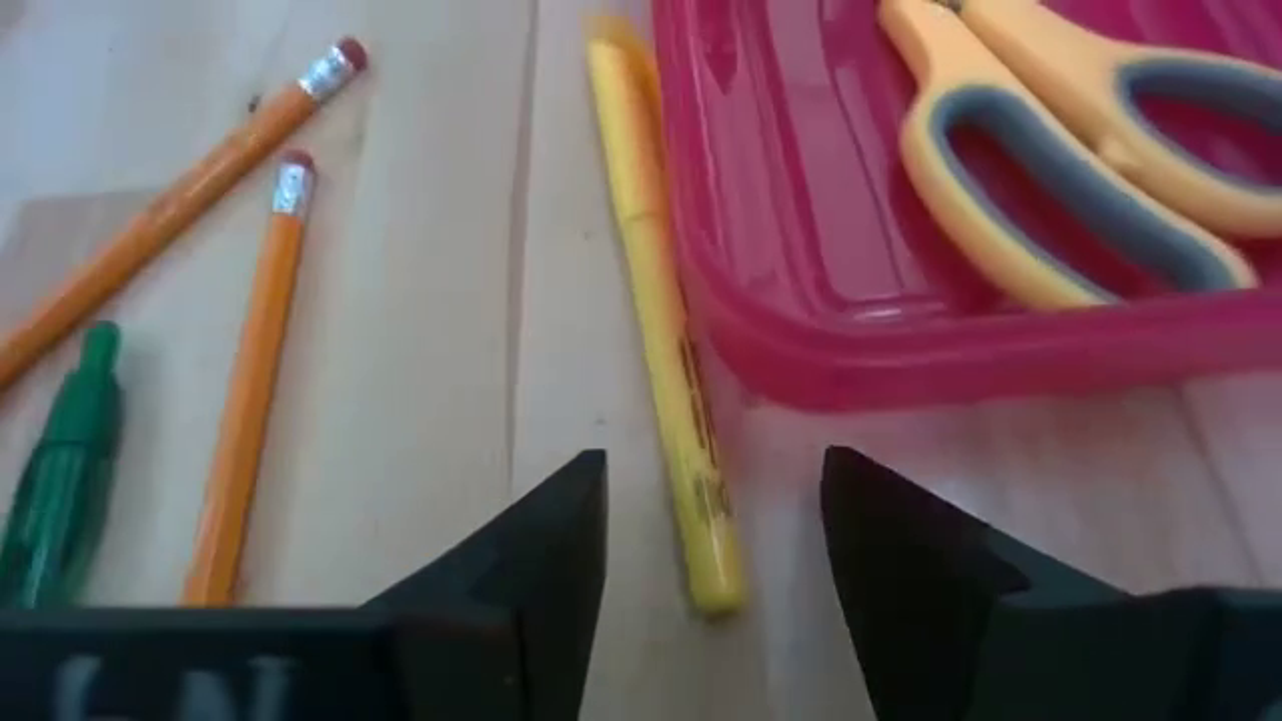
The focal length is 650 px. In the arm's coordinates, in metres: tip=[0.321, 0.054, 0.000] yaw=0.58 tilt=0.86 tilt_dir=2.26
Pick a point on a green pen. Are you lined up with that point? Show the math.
Green pen: at (65, 487)
Going straight down, the gripper lands at: (704, 482)
Gap right in the image ≈ -0.119 m
Gap up in the image ≈ 0.000 m
Image right, in the arm's axes = (cos(yaw), sin(yaw)) = (cos(0.58), sin(0.58)) = (0.836, 0.548)
Image up, in the arm's axes = (-sin(yaw), cos(yaw)) = (-0.548, 0.836)
Move = gap right × image right + gap up × image up = -0.119 × (0.836, 0.548) + 0.000 × (-0.548, 0.836) = (-0.099, -0.065) m
Target = tip + move = (0.321, 0.054) + (-0.099, -0.065) = (0.222, -0.011) m
Distance to move = √((-0.099)² + (-0.065)²) = 0.118 m
Lined up (within 0.02 m)? 0.118 ≥ 0.02, so no
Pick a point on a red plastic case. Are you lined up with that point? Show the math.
Red plastic case: at (826, 333)
Going straight down, the gripper lands at: (704, 482)
Gap right in the image ≈ 0.022 m
Gap up in the image ≈ 0.020 m
Image right, in the arm's axes = (cos(yaw), sin(yaw)) = (cos(0.58), sin(0.58)) = (0.836, 0.548)
Image up, in the arm's axes = (-sin(yaw), cos(yaw)) = (-0.548, 0.836)
Move = gap right × image right + gap up × image up = 0.022 × (0.836, 0.548) + 0.020 × (-0.548, 0.836) = (0.007, 0.029) m
Target = tip + move = (0.321, 0.054) + (0.007, 0.029) = (0.328, 0.083) m
Distance to move = √(0.007² + 0.029²) = 0.030 m
Lined up (within 0.02 m)? 0.030 ≥ 0.02, so no
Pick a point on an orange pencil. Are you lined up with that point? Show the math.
Orange pencil: at (233, 471)
Going straight down, the gripper lands at: (704, 482)
Gap right in the image ≈ -0.090 m
Gap up in the image ≈ 0.004 m
Image right, in the arm's axes = (cos(yaw), sin(yaw)) = (cos(0.58), sin(0.58)) = (0.836, 0.548)
Image up, in the arm's axes = (-sin(yaw), cos(yaw)) = (-0.548, 0.836)
Move = gap right × image right + gap up × image up = -0.090 × (0.836, 0.548) + 0.004 × (-0.548, 0.836) = (-0.077, -0.046) m
Target = tip + move = (0.321, 0.054) + (-0.077, -0.046) = (0.244, 0.008) m
Distance to move = √((-0.077)² + (-0.046)²) = 0.090 m
Lined up (within 0.02 m)? 0.090 ≥ 0.02, so no
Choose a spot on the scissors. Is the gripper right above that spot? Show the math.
Scissors: at (1012, 69)
Going straight down, the gripper lands at: (704, 482)
Gap right in the image ≈ 0.071 m
Gap up in the image ≈ 0.087 m
Image right, in the arm's axes = (cos(yaw), sin(yaw)) = (cos(0.58), sin(0.58)) = (0.836, 0.548)
Image up, in the arm's axes = (-sin(yaw), cos(yaw)) = (-0.548, 0.836)
Move = gap right × image right + gap up × image up = 0.071 × (0.836, 0.548) + 0.087 × (-0.548, 0.836) = (0.012, 0.112) m
Target = tip + move = (0.321, 0.054) + (0.012, 0.112) = (0.333, 0.166) m
Distance to move = √(0.012² + 0.112²) = 0.113 m
Lined up (within 0.02 m)? 0.113 ≥ 0.02, so no
